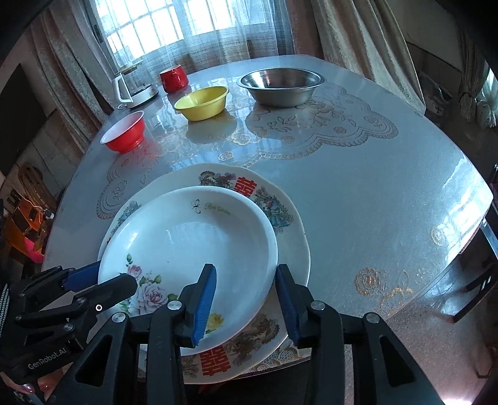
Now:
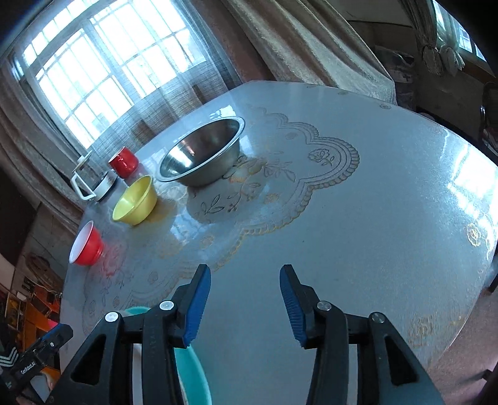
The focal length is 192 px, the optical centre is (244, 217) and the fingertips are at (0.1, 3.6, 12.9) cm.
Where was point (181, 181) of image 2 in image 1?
[260, 96]
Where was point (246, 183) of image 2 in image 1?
[318, 116]
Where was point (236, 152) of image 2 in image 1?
[309, 95]
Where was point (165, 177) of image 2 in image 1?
[247, 86]
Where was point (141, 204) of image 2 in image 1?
[212, 104]
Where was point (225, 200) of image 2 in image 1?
[300, 120]
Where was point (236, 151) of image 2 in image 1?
[310, 94]
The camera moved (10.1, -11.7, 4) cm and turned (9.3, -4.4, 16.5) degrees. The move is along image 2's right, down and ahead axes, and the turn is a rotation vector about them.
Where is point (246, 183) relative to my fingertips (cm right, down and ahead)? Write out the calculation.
Match in image 1: (318, 116)
Lens distortion: too large to triangulate
Estimated depth ~ 26.7 cm
Right of the camera = (x - centre x) * depth / focal length = (246 - 244) * 26.7 / 192 = 0.3 cm
Down from the camera = (y - centre y) * depth / focal length = (183 - 217) * 26.7 / 192 = -4.7 cm
Offset = (right, down, depth) - fingertips = (0.3, -4.7, 26.7) - (0.1, 3.6, 12.9) = (0.2, -8.3, 13.8) cm
If I closed now, would that point be between the fingertips? no
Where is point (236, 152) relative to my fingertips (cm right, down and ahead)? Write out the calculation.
Match in image 1: (309, 95)
Lens distortion: too large to triangulate
Estimated depth ~ 28.7 cm
Right of the camera ~ -1.4 cm
Down from the camera ~ -10.0 cm
Offset = (right, down, depth) - fingertips = (-1.4, -10.0, 28.7) - (0.1, 3.6, 12.9) = (-1.5, -13.6, 15.8) cm
If I closed now, would that point be between the fingertips? no
